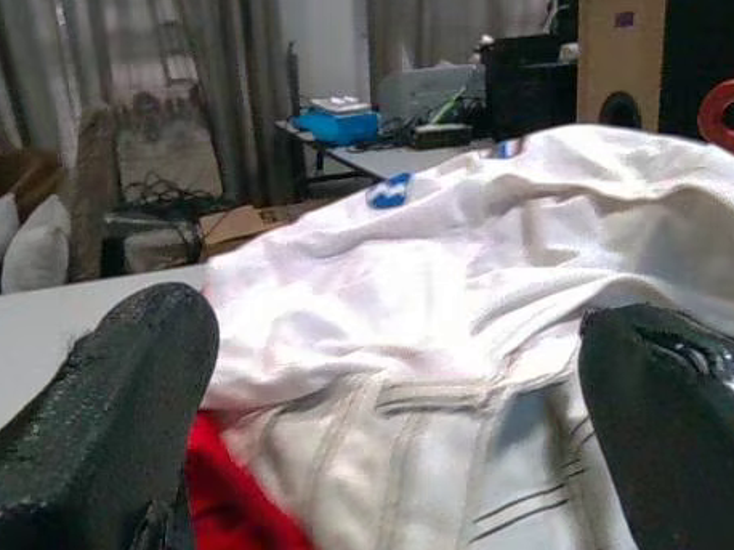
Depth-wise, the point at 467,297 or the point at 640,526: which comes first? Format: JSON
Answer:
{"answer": "point at 640,526"}
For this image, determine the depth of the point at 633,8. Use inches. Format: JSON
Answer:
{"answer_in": 40.4}
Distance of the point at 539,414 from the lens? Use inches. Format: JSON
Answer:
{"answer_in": 11.3}
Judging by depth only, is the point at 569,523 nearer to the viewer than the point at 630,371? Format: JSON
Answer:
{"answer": false}
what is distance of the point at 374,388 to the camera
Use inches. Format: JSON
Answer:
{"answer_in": 10.6}
